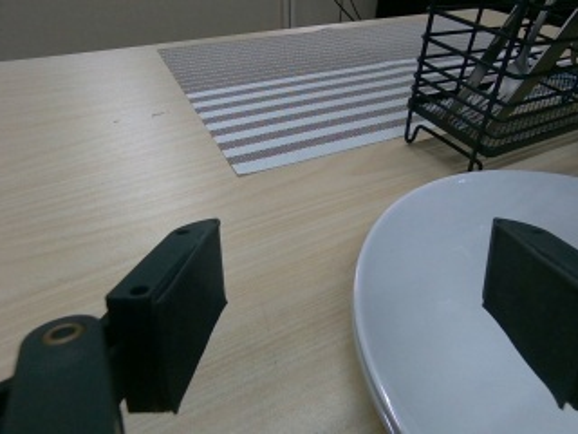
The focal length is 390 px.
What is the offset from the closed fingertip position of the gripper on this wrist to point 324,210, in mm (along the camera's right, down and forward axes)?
(2, -11, 121)

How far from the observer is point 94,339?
0.064 metres

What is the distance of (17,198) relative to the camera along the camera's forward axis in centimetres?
25.0

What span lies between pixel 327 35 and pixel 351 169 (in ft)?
1.095

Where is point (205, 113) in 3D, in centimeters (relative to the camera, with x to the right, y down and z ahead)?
(-7.0, -8.8, 33.8)

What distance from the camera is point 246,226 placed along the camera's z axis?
0.224 meters

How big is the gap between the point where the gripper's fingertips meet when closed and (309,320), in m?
0.073

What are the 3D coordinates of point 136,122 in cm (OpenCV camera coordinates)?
(-12.2, -7.7, 32.7)

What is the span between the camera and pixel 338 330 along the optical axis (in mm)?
170

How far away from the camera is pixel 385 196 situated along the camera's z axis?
243 mm

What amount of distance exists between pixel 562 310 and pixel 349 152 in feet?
0.736

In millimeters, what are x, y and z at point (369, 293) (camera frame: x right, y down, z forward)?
(33, 31, 158)

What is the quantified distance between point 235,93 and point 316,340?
0.270 meters

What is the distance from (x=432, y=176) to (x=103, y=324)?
23.4 centimetres

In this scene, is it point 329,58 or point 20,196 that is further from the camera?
point 329,58

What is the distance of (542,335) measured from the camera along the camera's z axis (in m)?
0.075

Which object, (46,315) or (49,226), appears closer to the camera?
(46,315)

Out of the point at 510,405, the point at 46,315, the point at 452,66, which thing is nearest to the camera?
the point at 510,405

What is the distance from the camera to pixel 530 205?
20.8cm

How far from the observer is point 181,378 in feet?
0.257

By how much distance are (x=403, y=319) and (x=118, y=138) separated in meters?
0.250

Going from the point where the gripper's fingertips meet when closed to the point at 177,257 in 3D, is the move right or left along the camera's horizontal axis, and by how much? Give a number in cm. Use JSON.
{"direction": "left", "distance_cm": 4.2}

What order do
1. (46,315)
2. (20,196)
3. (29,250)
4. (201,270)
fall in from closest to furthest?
(201,270)
(46,315)
(29,250)
(20,196)

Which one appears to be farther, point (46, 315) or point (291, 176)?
point (291, 176)

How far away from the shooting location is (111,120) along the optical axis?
0.330 meters

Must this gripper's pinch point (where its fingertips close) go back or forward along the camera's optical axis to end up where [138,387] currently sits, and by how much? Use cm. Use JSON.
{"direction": "back", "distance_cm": 4.0}

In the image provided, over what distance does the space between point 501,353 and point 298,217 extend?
0.407ft
